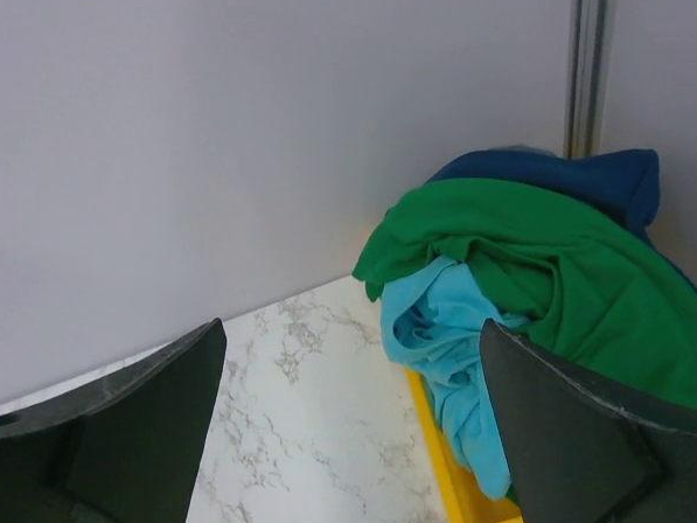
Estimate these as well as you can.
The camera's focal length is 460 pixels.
Tell me how far into the scene pixel (535, 383) sits, measured from the camera. Measure in cm.
Roughly 10.3cm.

Tell me how far into the scene pixel (67, 208) sits, measured from the camera. Measure in cm.
Roughly 49.0cm.

Tell me how far into the scene pixel (373, 464) sits, measured from the camera. Measure in cm.
Roughly 46.1cm.

